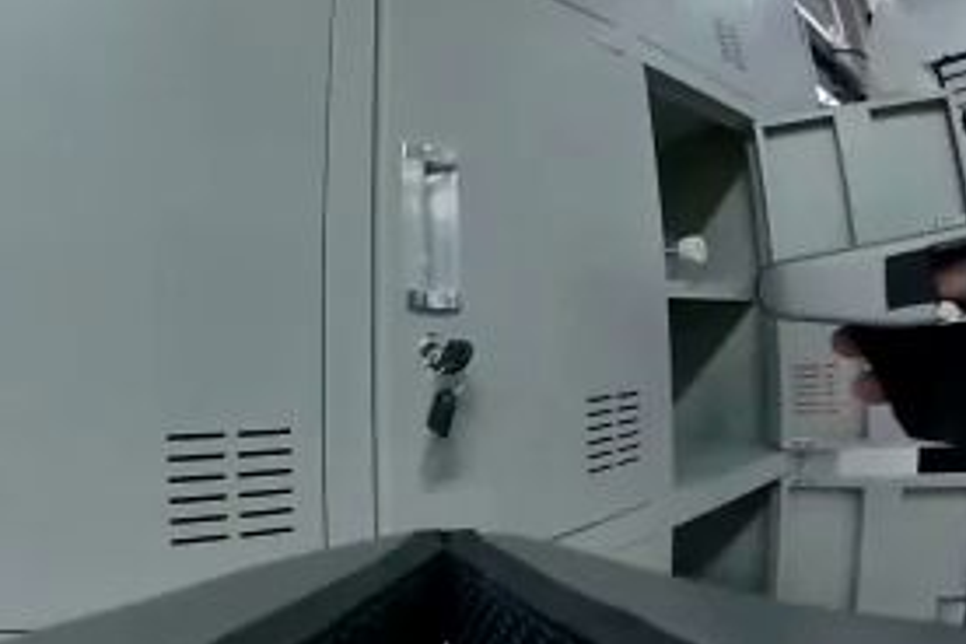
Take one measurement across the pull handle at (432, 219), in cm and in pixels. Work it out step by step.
Real span ≈ 11.2 cm
Edge pixels: (432, 145), (432, 313)
Span in pixels = 313 − 145 = 168 px
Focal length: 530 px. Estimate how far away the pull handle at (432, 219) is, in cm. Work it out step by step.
Depth = focal length × real span / span in pixels = 530 × 11.2 / 168 = 35.3 cm
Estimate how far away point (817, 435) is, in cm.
55.4
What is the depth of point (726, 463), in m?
0.535
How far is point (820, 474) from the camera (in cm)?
55.3
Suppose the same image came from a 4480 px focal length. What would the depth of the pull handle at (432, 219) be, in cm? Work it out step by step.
Depth = focal length × real span / span in pixels = 4480 × 11.2 / 168 = 298.7 cm
